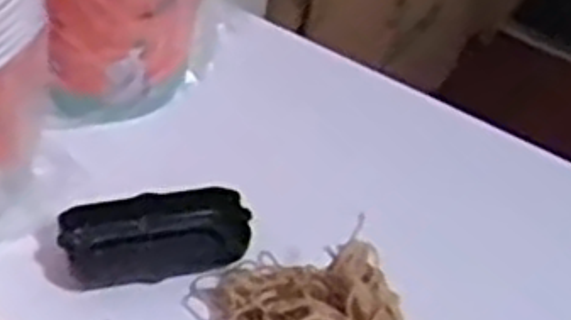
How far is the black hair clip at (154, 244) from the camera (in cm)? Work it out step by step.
Edges: (61, 249), (251, 214)
Actual span ~ 11.6 cm
Span in pixels = sqrt((251 - 61)**2 + (249 - 214)**2) = 193 px
Focal length ~ 1050 px
Distance = focal length * actual span / span in pixels = 1050 * 11.6 / 193 = 63.1 cm
